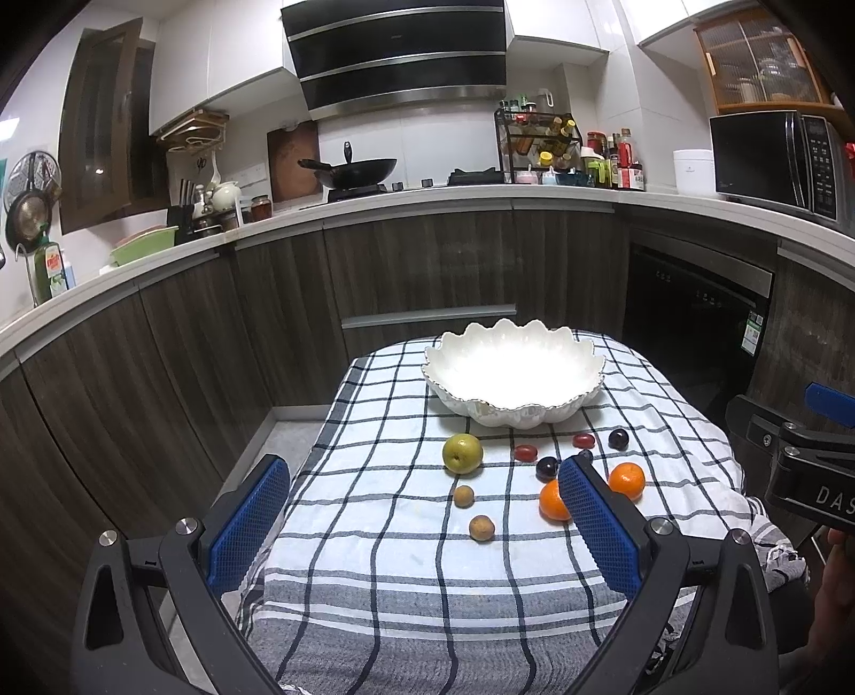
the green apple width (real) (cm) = 4.6
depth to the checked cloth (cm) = 24.4
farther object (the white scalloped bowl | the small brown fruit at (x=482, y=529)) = white scalloped bowl
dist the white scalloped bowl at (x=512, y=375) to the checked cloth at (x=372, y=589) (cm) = 41.3
